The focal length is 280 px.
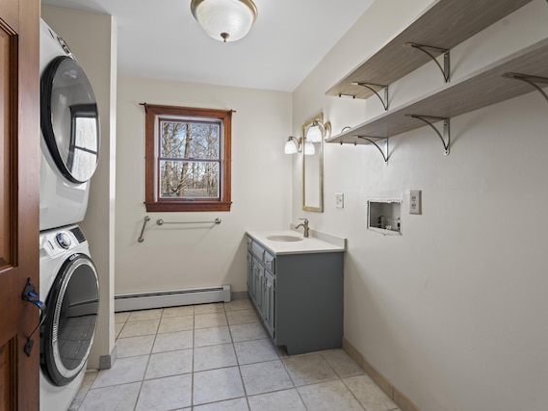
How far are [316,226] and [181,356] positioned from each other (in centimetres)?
156

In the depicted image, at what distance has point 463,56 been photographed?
1.23m

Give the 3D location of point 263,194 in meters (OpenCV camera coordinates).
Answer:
(-0.13, -0.13, 3.31)

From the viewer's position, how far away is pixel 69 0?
1.78 meters

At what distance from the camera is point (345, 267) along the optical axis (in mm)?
2196

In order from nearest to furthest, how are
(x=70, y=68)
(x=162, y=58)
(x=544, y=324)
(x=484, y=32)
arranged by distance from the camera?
(x=544, y=324), (x=484, y=32), (x=70, y=68), (x=162, y=58)

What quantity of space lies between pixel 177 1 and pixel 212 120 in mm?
1441

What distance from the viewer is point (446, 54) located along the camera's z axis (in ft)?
4.29

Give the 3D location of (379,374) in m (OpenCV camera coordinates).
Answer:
(0.67, 1.08, 1.79)

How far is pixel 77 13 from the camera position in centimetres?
188

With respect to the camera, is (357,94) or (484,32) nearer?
(484,32)

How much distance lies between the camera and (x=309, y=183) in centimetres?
285

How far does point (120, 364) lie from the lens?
199 centimetres

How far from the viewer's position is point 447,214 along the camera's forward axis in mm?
1322

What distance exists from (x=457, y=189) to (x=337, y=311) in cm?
136

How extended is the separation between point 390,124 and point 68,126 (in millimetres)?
1620

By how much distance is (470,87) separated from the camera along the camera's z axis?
37.4 inches

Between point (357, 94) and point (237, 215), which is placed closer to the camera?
point (357, 94)

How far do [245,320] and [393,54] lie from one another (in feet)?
8.04

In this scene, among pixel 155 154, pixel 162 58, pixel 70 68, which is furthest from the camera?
pixel 155 154

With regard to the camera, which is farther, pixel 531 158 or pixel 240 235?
pixel 240 235

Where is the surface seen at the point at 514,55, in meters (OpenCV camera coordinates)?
(0.63, -0.40, 0.74)

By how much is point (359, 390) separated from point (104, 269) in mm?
1860
